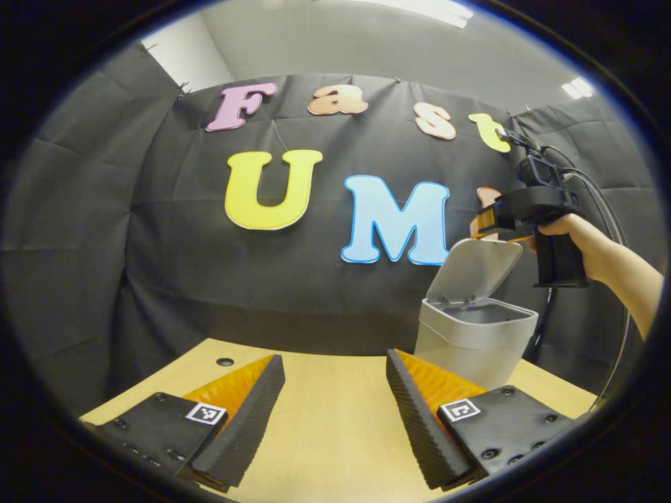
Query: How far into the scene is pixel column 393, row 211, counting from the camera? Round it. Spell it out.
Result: Twenty-five inches.
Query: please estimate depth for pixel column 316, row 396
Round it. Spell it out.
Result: Eighteen inches.
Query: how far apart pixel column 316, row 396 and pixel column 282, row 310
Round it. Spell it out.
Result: Twelve inches.
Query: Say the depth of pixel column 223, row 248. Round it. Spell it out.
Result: Twenty-six inches.
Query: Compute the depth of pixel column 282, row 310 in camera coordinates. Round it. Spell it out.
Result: Twenty-six inches.
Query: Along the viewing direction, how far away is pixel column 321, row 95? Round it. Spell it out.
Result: Twenty-six inches.
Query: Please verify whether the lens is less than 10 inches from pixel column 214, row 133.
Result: No.
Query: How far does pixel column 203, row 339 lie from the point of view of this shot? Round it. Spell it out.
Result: Twenty-six inches.
